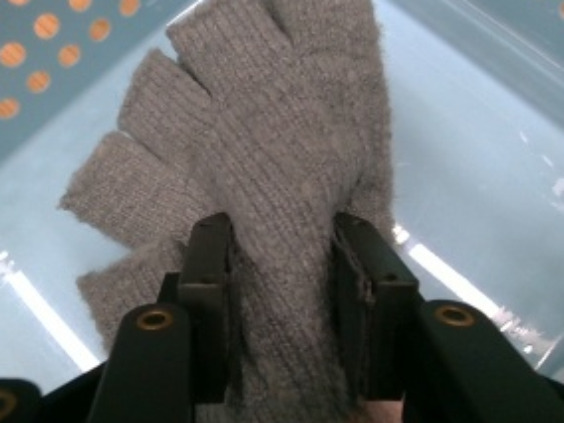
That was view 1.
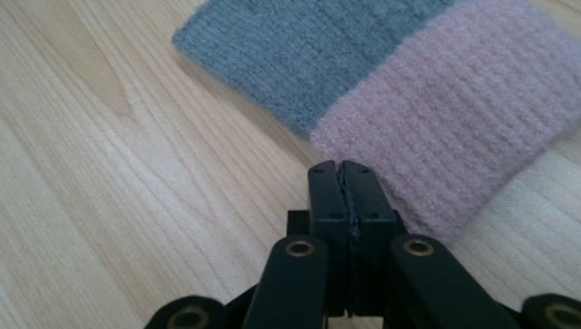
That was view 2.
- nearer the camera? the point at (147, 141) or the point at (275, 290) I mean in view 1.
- Pretty sure it's the point at (275, 290).
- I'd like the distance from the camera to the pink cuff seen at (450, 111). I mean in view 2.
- Approximately 104 millimetres.
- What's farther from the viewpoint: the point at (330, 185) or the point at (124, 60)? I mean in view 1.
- The point at (124, 60), it's more distant.
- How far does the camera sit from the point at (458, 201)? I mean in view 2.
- It's 102 millimetres away.
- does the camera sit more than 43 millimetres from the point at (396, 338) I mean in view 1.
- Yes.
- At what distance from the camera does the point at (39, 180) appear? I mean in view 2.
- 135 millimetres from the camera.
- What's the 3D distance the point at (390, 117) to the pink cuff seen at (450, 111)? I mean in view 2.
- I get 18 millimetres.
